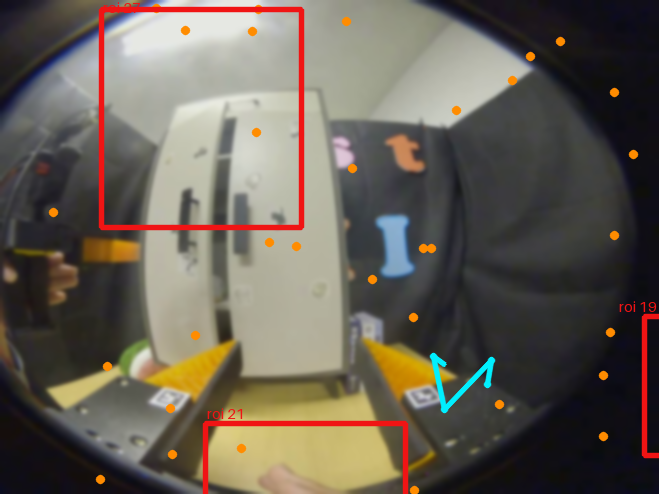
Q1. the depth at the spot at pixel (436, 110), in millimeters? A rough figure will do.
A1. 1173 mm from the camera.

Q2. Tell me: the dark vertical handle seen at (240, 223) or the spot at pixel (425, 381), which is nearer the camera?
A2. The spot at pixel (425, 381), by the look of it.

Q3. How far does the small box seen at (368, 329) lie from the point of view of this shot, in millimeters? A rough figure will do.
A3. That's 565 mm.

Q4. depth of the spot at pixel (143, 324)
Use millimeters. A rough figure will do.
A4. It's about 578 mm away.

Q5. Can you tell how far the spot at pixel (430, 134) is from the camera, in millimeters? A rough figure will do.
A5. Approximately 1069 mm.

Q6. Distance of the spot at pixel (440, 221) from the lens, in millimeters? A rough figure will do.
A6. Depth: 1023 mm.

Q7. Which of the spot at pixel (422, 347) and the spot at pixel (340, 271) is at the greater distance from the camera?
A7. I'd go with the spot at pixel (422, 347).

